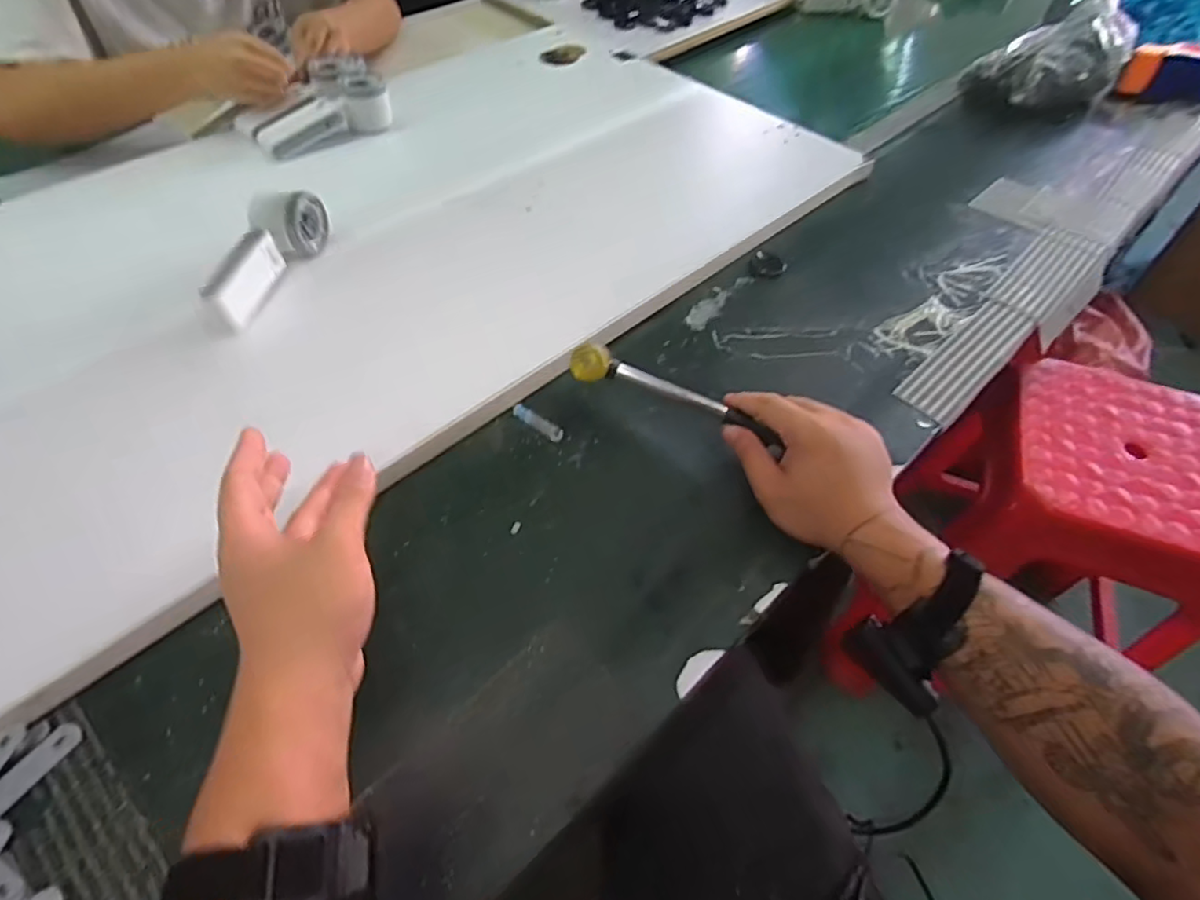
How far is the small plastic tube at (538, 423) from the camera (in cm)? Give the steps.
Opposite edges: (514, 406), (562, 439)
True size ≈ 5.0 cm
Size in the image = √((562 - 514)² + (439 - 406)²) = 58 px
Focal length ≈ 630 px
Depth = focal length × true size / size in the image = 630 × 5.0 / 58 = 54.3 cm
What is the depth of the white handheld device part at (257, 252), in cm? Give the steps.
Opposite edges: (205, 304), (317, 195)
True size ≈ 14.6 cm
Size in the image = √((317 - 205)² + (304 - 195)²) = 156 px
Depth = focal length × true size / size in the image = 630 × 14.6 / 156 = 59.0 cm
